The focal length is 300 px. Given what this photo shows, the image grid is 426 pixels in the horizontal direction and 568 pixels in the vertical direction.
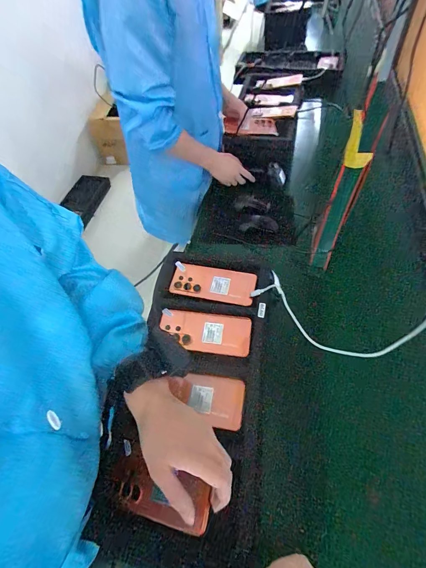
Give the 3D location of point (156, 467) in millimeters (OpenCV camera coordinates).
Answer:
(-61, 201, 323)

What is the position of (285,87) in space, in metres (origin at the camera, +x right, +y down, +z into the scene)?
(0.259, -0.707, 1.060)

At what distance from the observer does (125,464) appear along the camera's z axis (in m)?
0.42

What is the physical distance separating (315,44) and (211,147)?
1506mm

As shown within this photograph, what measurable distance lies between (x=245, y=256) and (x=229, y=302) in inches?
12.38

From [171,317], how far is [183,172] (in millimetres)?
452

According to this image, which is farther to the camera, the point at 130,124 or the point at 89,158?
the point at 89,158

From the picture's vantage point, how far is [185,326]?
0.55 m

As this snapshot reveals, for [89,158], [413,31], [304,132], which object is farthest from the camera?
[89,158]

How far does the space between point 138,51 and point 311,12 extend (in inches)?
63.02

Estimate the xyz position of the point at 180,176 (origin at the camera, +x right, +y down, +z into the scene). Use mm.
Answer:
(-90, -298, 817)

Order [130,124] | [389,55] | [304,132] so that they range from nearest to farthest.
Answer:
[389,55], [130,124], [304,132]

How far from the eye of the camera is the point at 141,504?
0.39 meters

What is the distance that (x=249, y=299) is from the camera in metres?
0.57

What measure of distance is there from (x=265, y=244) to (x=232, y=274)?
278mm

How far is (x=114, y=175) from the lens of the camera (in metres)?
2.14

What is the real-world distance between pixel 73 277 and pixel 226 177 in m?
0.67

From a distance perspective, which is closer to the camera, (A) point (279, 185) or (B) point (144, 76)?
(B) point (144, 76)

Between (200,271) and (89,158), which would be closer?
(200,271)

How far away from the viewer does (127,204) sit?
7.367 feet

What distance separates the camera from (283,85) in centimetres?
106.5

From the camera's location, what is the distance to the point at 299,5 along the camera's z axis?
159.8 centimetres

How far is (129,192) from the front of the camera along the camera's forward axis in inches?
85.91
